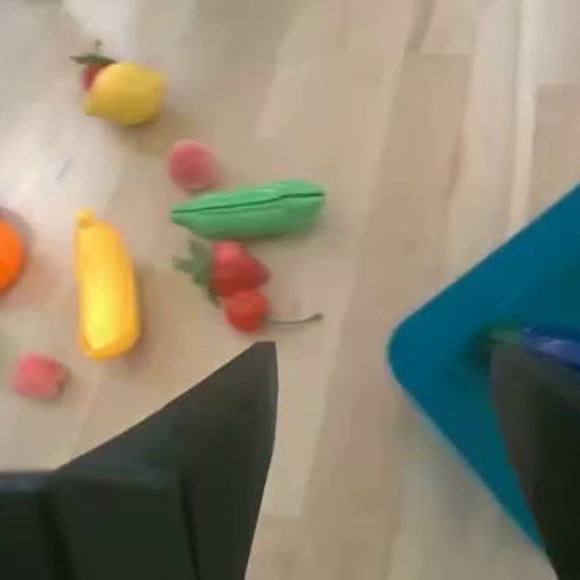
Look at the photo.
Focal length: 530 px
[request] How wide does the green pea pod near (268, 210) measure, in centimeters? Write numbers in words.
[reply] Three centimetres
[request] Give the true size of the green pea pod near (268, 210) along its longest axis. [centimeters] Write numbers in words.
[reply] Nine centimetres
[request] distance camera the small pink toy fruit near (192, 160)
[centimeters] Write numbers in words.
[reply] Thirty-five centimetres
